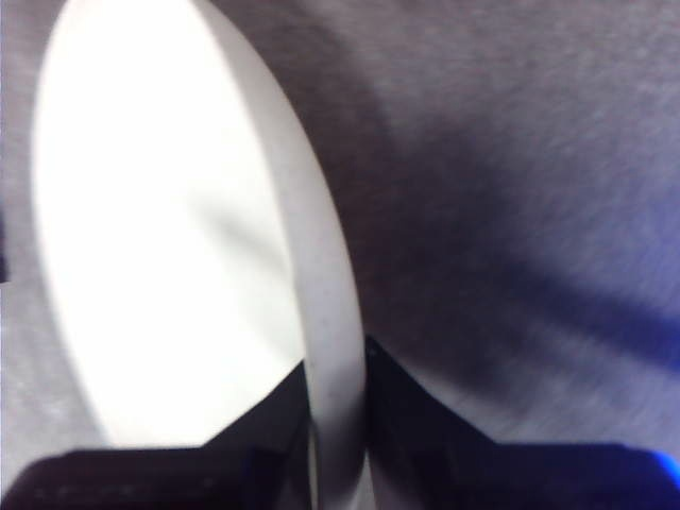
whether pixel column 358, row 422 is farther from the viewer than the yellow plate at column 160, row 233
no

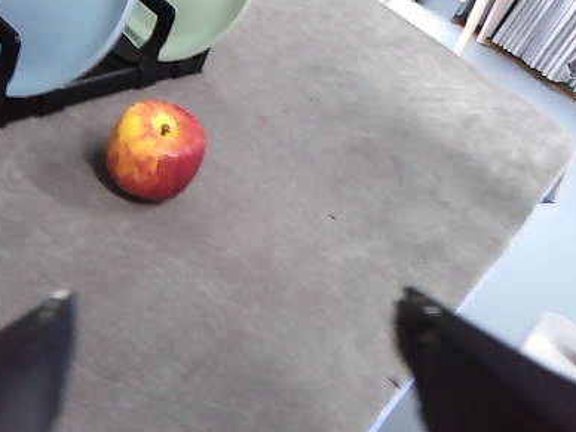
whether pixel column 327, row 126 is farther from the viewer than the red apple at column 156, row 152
yes

